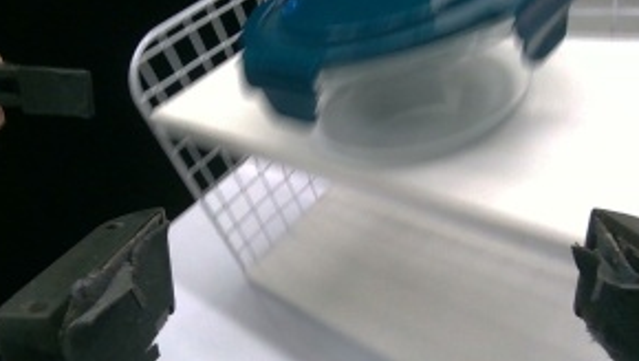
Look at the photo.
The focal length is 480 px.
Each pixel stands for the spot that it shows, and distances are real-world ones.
The vector from pixel (20,89) to pixel (600,170) has a length of 0.283 m.
The scene depth at pixel (457,192) is 0.209 m.
Pixel (600,170) has a depth from the camera of 0.196 m.
